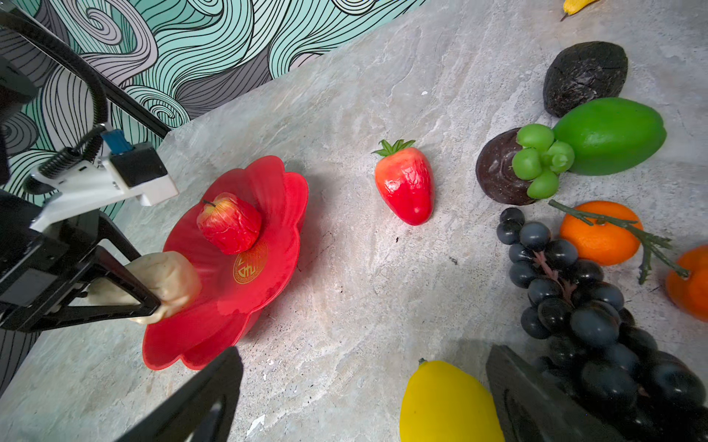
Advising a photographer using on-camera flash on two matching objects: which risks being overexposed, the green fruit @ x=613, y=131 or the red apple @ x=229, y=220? the green fruit
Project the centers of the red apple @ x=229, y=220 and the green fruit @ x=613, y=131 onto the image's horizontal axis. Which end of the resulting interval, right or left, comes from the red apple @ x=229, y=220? left
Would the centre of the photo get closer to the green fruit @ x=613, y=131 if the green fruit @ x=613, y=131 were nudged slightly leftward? yes
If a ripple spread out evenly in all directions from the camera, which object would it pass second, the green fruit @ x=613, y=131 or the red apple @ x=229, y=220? the red apple
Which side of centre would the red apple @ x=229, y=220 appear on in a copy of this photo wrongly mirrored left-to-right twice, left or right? left
